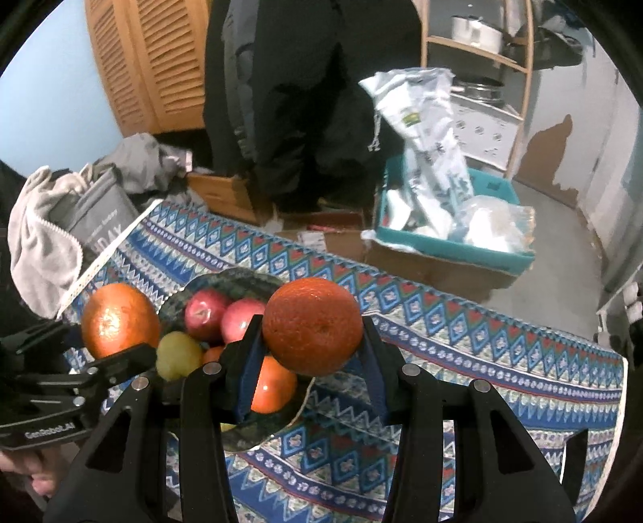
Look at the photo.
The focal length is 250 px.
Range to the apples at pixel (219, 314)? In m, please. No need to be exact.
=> 0.29m
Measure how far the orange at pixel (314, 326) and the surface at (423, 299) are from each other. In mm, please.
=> 261mm
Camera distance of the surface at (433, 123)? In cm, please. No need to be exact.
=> 42cm
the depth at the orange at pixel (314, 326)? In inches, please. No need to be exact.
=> 4in
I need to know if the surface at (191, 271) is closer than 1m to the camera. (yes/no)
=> yes
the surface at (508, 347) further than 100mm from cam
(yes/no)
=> yes
